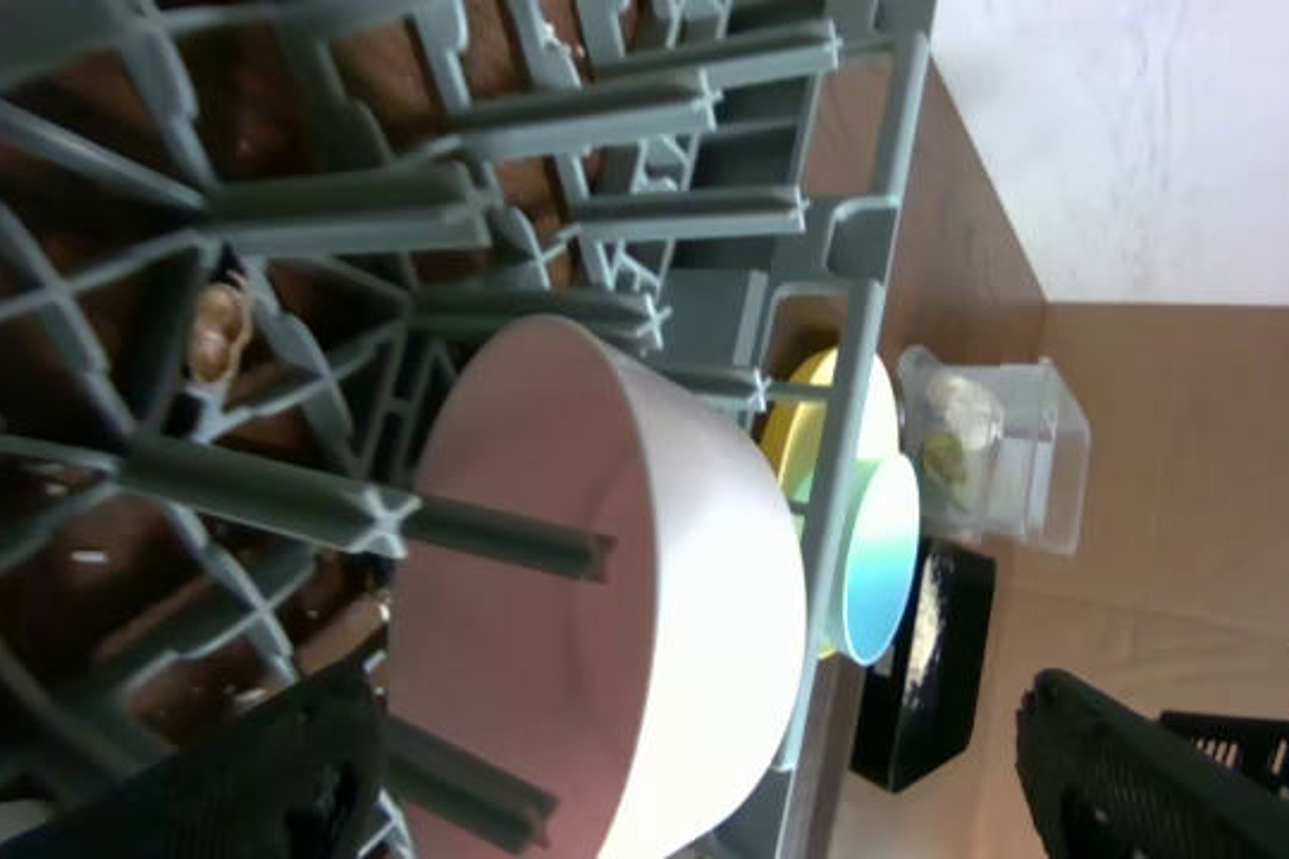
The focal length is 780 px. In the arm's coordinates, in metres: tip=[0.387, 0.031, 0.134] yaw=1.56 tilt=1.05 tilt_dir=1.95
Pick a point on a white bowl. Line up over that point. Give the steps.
White bowl: pixel (660, 690)
Going straight down, the gripper lands at: (157, 540)
Error right in the image ≈ 0.023 m
Error up in the image ≈ -0.013 m
Image right, in the arm's axes = (cos(yaw), sin(yaw)) = (cos(1.56), sin(1.56)) = (0.011, 1.000)
Image up, in the arm's axes = (-sin(yaw), cos(yaw)) = (-1.000, 0.011)
Move = error right × image right + error up × image up = 0.023 × (0.011, 1.000) + (-0.013) × (-1.000, 0.011) = (0.013, 0.023) m
Goal = tip + move = (0.387, 0.031) + (0.013, 0.023) = (0.400, 0.054) m
Distance to move = √(0.013² + 0.023²) = 0.026 m
Lined up already (within 0.02 m)? 0.026 ≥ 0.02, so no
